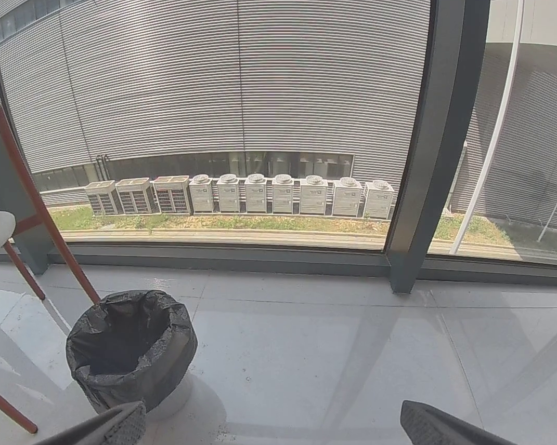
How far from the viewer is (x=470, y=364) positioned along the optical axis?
0.595m

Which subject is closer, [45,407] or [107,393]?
[107,393]

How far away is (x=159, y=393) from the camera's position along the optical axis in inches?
15.28

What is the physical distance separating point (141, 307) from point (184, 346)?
0.147m

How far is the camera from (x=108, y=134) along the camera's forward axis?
81.3 cm

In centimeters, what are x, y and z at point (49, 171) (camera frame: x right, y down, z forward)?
(-89.2, -24.0, 87.3)

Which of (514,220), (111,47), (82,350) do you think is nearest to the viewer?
(82,350)

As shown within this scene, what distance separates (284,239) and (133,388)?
0.703 m

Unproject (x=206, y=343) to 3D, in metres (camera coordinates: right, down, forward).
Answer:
(-0.200, 0.328, 0.678)

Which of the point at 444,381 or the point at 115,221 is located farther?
the point at 115,221

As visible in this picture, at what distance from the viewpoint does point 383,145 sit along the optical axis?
31.15 inches

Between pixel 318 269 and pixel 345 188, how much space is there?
11.38 inches

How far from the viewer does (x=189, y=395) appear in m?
0.539

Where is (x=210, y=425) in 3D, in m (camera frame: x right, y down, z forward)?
(-0.154, 0.442, 0.479)

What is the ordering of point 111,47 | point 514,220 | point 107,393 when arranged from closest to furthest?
1. point 107,393
2. point 111,47
3. point 514,220

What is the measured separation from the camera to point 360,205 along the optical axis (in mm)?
888

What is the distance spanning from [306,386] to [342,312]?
0.899 ft

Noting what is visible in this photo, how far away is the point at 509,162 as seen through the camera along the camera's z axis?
0.749m

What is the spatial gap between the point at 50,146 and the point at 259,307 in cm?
97.3

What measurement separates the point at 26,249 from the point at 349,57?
1.317 meters

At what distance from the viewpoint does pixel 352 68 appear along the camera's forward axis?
69.7 cm

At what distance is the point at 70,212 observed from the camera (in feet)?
3.159

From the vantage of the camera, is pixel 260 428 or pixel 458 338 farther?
pixel 458 338
